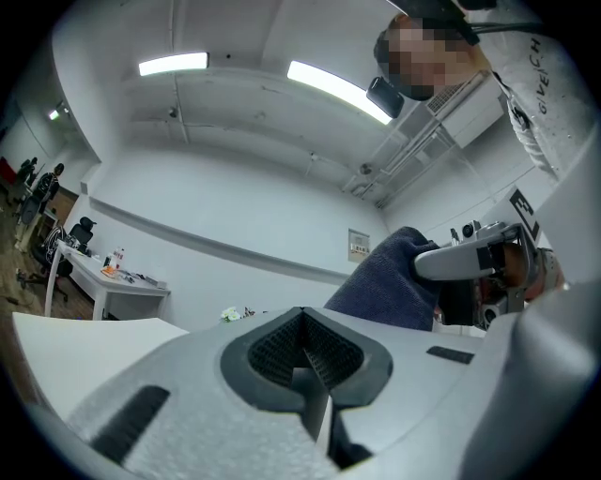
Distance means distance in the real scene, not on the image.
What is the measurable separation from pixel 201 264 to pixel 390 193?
136.64 inches

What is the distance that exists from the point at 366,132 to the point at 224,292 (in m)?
2.97

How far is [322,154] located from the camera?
6.946 feet

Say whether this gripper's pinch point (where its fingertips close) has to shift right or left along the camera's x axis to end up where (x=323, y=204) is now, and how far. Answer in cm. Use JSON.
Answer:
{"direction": "right", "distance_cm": 36.9}

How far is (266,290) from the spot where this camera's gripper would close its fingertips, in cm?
174.1

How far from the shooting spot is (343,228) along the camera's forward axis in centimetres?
231.6

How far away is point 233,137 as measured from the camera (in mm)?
1978

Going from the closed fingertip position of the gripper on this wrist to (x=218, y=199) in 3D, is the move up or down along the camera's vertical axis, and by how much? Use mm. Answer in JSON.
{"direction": "up", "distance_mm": 619}

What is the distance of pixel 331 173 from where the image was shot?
248.3 cm

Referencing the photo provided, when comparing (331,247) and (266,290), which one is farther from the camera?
(331,247)

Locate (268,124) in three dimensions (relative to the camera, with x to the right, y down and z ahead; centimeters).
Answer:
(-52.8, -183.8, 186.7)

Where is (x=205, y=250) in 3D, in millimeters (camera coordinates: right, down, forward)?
(-1221, 148, 1604)

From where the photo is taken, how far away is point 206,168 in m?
1.90

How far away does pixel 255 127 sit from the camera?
6.221 ft

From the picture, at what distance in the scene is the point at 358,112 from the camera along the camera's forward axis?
1.50 metres

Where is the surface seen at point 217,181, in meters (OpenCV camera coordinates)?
(-1.269, -0.879, 1.882)

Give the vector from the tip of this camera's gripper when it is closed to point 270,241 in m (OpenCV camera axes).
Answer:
(-0.407, -0.025, 1.731)

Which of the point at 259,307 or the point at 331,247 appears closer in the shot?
the point at 259,307

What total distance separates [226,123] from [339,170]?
6.908 feet

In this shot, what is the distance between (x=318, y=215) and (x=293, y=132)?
1.42 metres

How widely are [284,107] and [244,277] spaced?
243.6cm

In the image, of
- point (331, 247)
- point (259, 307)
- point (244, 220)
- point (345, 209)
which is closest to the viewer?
point (259, 307)

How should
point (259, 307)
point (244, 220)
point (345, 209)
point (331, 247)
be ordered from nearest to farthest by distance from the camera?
1. point (259, 307)
2. point (244, 220)
3. point (331, 247)
4. point (345, 209)

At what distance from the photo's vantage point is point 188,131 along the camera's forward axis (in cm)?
179.9

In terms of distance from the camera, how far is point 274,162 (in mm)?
2376

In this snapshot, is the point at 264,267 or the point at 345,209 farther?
the point at 345,209

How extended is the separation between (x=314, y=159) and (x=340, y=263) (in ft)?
5.49
